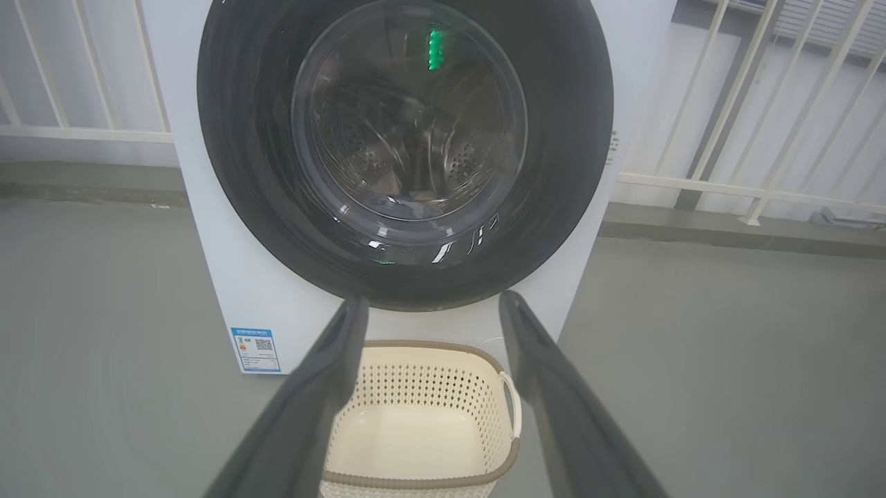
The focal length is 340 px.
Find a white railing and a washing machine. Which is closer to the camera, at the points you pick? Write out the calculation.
White railing: pixel (109, 133), depth: about 116.0 cm
Washing machine: pixel (401, 128), depth: about 45.6 cm
Depths: 45.6 < 116.0
Closer to the camera: washing machine
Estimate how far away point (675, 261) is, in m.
1.305
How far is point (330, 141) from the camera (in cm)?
45.8
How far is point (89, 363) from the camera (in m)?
0.636
